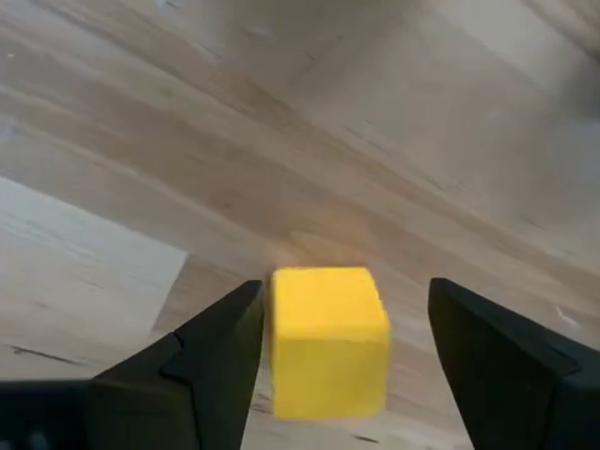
Operator: Aligning with the yellow cube. Lateral correction? Vertical correction in centimeters? Digits only. Count left and down as positive.
Robot: [0.7, 0.3]
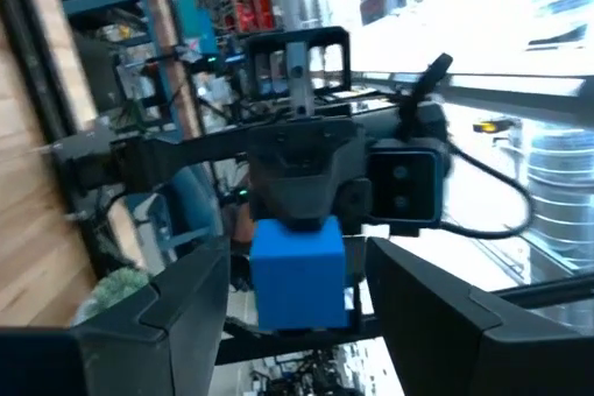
Operator: Aligning with the cube. Lateral correction? Vertical correction in centimeters? Digits only. Count left and down as positive.
Robot: [0.2, 1.1]
